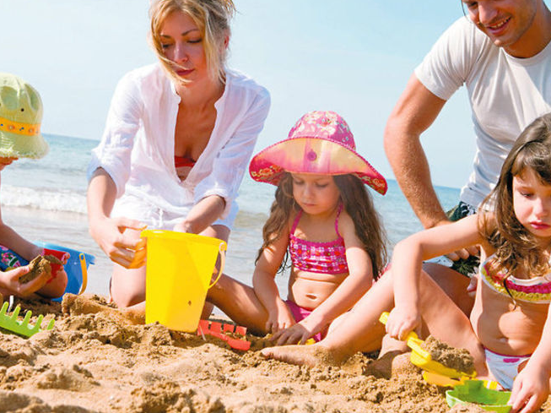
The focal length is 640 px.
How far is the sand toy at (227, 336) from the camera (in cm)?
270.9
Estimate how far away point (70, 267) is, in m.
3.205
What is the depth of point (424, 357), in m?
2.102
